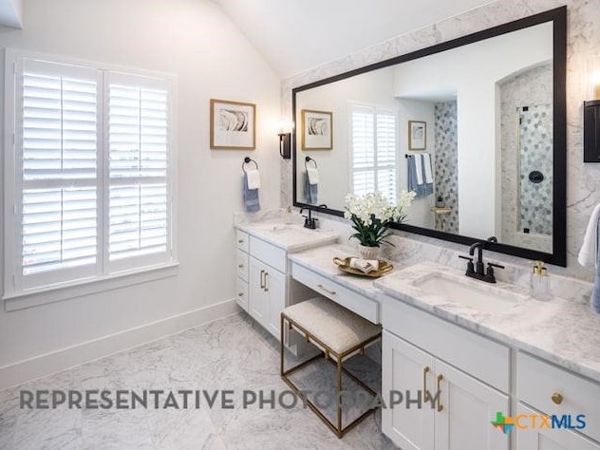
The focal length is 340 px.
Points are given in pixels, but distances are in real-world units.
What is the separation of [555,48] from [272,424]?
2284 mm

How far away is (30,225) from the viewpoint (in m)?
2.16

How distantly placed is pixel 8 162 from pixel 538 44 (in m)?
2.93

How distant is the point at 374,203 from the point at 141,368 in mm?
1998

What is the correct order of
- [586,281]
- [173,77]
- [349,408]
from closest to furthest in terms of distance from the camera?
1. [586,281]
2. [349,408]
3. [173,77]

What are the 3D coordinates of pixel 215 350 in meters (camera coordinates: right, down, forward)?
(-0.65, 0.98, 2.62)

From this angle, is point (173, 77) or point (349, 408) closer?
point (349, 408)

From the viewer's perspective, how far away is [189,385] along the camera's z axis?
221 centimetres

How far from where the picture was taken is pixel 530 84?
4.90 feet

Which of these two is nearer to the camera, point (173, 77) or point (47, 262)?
point (47, 262)

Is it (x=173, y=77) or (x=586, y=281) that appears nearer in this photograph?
(x=586, y=281)

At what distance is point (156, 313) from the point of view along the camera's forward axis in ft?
9.10

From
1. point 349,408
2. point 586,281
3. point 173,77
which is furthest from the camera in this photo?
point 173,77

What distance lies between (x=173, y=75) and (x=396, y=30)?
1694 millimetres

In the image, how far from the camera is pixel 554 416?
1050 millimetres

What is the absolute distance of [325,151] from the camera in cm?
277

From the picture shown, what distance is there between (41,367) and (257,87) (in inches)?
109

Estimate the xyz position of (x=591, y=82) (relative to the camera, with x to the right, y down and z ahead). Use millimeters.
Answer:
(1130, -553, 1297)

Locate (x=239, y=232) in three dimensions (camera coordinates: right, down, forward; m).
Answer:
(-0.55, 0.07, 3.05)

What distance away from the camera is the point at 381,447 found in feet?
5.70

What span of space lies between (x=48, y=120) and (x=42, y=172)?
1.10ft

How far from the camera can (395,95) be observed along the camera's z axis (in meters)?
2.12

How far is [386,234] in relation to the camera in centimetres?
222
